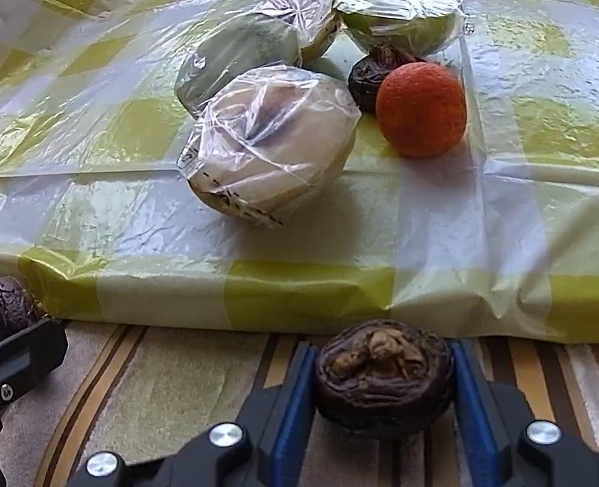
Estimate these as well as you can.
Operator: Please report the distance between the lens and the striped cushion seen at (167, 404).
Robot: 5.3 inches.
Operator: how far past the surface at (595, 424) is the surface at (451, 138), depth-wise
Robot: 2.0 inches.
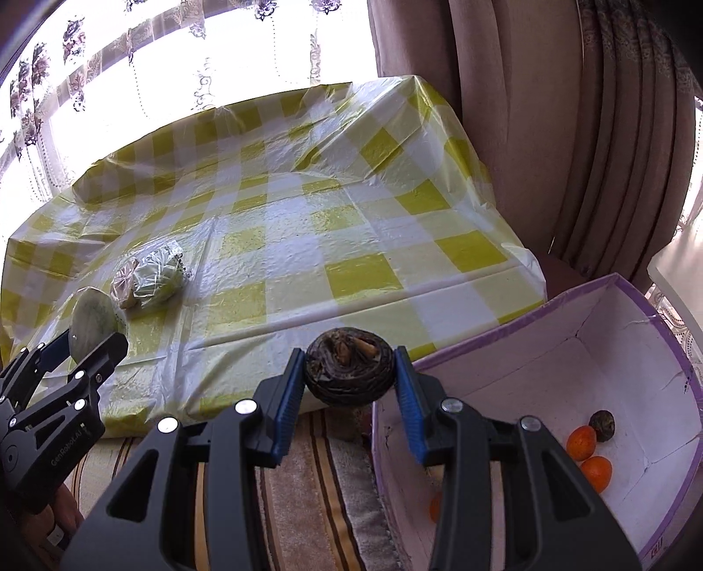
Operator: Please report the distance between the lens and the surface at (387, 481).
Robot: 4.6 inches.
